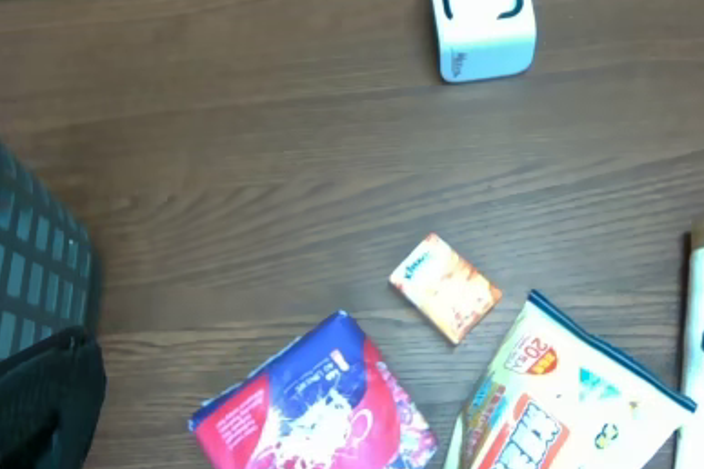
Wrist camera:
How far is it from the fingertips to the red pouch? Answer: 33.7cm
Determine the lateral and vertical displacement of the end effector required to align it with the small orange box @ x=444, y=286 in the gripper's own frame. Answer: 3.4cm right, then 22.9cm down
